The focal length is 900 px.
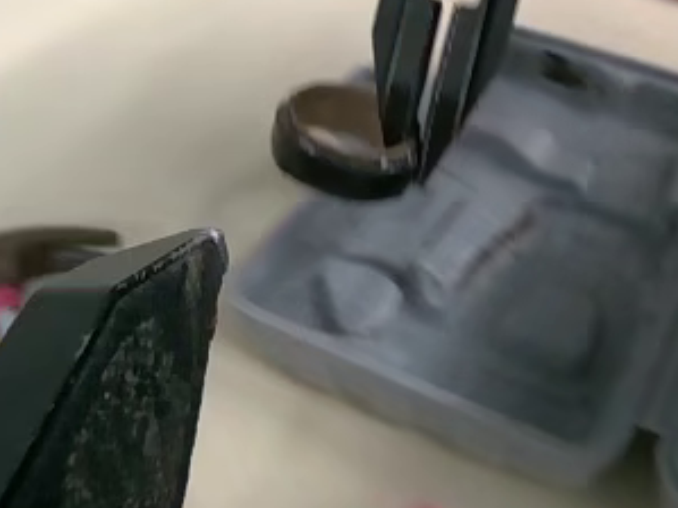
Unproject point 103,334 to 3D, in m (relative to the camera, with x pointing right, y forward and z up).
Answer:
(-0.018, 0.073, -0.006)

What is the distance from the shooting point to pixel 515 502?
9.07 inches

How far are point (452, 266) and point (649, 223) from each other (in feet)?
0.236

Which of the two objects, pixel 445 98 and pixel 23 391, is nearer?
pixel 23 391

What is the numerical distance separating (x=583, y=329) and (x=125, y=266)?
0.645 feet

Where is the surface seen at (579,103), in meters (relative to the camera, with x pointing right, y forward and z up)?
(0.097, 0.352, 0.061)

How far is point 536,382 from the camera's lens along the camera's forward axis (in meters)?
0.245

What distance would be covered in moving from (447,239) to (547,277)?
0.034 metres

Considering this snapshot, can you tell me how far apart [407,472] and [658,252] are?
10.8cm

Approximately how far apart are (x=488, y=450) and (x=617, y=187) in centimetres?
12.3

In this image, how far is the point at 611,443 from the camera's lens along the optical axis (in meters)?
0.218

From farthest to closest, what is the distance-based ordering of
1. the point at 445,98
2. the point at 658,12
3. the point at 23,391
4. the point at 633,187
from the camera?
1. the point at 658,12
2. the point at 633,187
3. the point at 445,98
4. the point at 23,391

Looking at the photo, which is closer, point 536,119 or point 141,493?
point 141,493

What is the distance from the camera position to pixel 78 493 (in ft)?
0.226

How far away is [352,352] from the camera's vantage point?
0.249 m

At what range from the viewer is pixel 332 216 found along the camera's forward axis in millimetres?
293

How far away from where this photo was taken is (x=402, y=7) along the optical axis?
0.215m

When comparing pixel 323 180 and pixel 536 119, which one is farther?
pixel 536 119

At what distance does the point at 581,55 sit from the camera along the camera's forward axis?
36.2cm

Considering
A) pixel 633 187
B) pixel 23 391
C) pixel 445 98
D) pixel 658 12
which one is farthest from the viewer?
pixel 658 12

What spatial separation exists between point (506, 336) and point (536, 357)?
0.035ft

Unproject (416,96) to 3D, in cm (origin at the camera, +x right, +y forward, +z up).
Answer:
(1.9, 22.1, 3.9)

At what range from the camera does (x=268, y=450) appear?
0.810ft
